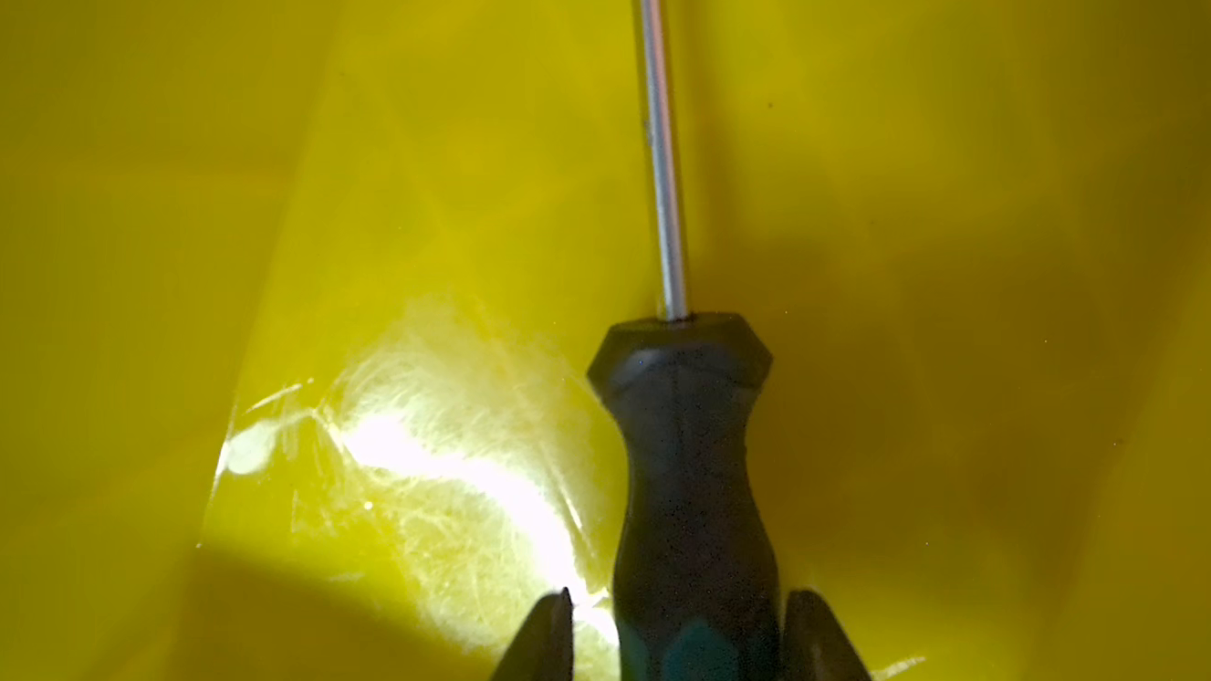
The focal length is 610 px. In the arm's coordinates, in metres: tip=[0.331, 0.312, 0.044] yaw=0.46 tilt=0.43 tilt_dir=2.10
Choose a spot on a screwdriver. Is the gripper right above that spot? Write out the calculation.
Screwdriver: at (696, 467)
Where the gripper would land: (675, 615)
Offset right in the image ≈ 0.003 m
Offset up in the image ≈ 0.024 m
Image right, in the arm's axes = (cos(yaw), sin(yaw)) = (cos(0.46), sin(0.46)) = (0.896, 0.444)
Image up, in the arm's axes = (-sin(yaw), cos(yaw)) = (-0.444, 0.896)
Move = offset right × image right + offset up × image up = 0.003 × (0.896, 0.444) + 0.024 × (-0.444, 0.896) = (-0.008, 0.023) m
Goal = tip + move = (0.331, 0.312) + (-0.008, 0.023) = (0.323, 0.335) m
Length of the move = √((-0.008)² + 0.023²) = 0.024 m
Lined up (within 0.02 m)? 0.024 ≥ 0.02, so no
